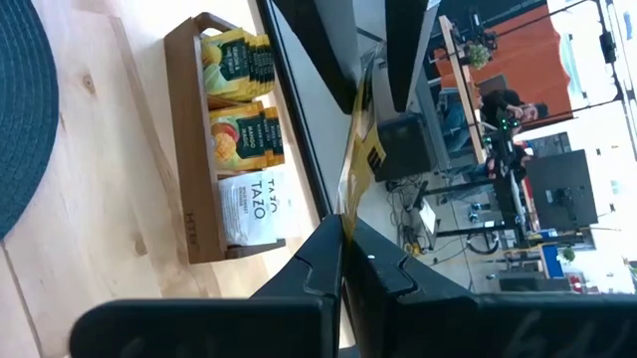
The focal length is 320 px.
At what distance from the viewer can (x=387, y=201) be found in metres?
2.973

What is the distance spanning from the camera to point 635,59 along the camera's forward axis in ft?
9.331

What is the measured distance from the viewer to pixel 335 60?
10.8 cm

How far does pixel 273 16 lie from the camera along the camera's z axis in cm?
49.8

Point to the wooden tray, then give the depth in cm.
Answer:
[191, 149], 31.7 cm

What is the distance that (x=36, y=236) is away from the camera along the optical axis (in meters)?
0.224

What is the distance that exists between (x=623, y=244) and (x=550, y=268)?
885mm

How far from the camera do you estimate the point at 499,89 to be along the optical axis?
3029 mm

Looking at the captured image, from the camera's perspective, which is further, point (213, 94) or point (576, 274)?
point (576, 274)

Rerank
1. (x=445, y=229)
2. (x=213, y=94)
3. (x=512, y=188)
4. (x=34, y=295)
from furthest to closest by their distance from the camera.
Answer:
(x=445, y=229)
(x=512, y=188)
(x=213, y=94)
(x=34, y=295)

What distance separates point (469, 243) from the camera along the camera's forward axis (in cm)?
349.2

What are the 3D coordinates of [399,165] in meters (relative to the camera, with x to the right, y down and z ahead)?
(0.700, -0.097, 2.744)

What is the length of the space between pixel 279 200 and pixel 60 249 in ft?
0.578

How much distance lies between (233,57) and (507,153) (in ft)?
10.879

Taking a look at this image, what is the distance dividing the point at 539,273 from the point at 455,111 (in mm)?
2606

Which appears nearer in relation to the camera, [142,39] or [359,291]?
[359,291]

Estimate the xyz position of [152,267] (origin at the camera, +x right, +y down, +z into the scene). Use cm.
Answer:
(-14.6, 8.0, 28.6)

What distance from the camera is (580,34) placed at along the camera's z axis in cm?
291.2
